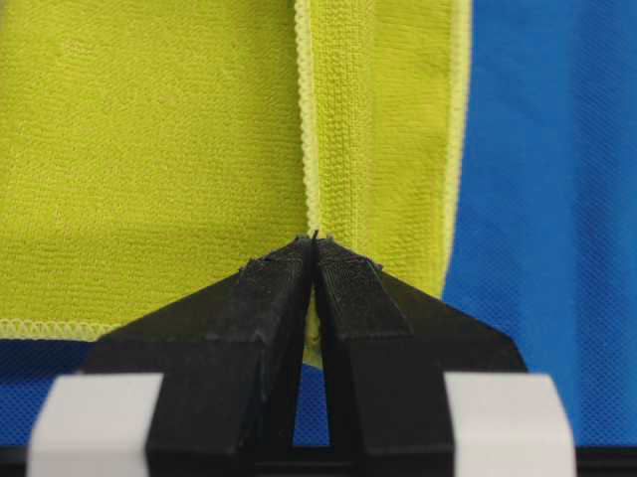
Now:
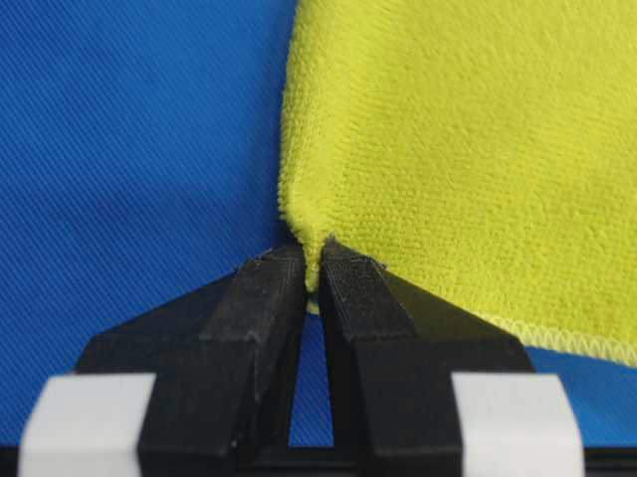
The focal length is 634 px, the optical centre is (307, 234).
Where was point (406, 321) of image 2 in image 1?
on the gripper
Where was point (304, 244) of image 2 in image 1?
moved
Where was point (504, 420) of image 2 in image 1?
on the gripper
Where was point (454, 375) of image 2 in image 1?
on the gripper
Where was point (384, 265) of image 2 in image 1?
moved
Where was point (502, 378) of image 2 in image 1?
on the gripper
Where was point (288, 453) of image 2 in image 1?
on the gripper
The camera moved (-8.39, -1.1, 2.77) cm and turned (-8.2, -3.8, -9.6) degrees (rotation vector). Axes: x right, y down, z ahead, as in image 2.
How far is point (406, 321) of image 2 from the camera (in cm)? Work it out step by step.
In image 1: it moves with the camera, so can't triangulate
Depth ~ 9.0 cm
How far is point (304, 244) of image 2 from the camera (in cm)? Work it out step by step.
In image 1: it moved, so can't triangulate
Depth ~ 13.7 cm
